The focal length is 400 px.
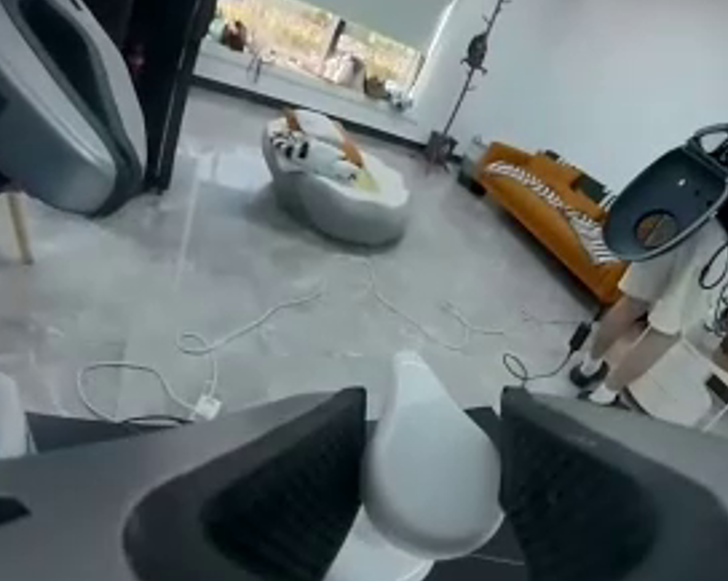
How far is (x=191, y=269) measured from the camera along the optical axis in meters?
1.49

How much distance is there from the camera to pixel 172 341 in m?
1.22

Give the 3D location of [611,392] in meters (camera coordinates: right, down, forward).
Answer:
(1.051, 0.490, 1.589)

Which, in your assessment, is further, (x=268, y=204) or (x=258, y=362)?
(x=268, y=204)

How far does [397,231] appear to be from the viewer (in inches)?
83.04

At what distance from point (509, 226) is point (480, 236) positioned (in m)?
0.59

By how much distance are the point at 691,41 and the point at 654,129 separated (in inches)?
30.14

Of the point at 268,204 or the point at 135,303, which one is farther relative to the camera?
the point at 268,204

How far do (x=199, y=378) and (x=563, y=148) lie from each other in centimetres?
333.5

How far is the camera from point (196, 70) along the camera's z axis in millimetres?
2887

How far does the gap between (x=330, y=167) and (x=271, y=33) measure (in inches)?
79.45

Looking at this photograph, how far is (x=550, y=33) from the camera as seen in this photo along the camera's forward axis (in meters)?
3.21

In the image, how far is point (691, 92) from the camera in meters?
2.07

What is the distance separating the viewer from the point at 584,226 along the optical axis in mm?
2490

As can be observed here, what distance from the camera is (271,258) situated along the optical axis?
5.612 feet

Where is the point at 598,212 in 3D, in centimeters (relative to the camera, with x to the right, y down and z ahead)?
(172.6, -52.1, 263.7)

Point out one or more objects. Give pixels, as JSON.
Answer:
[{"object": "white bottle", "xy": [442, 512]}]

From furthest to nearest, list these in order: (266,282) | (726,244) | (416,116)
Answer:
1. (416,116)
2. (266,282)
3. (726,244)
